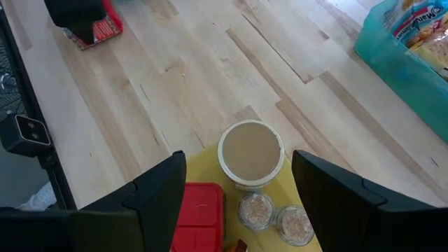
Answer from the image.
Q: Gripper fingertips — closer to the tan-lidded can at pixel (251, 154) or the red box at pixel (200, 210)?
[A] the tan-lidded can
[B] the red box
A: A
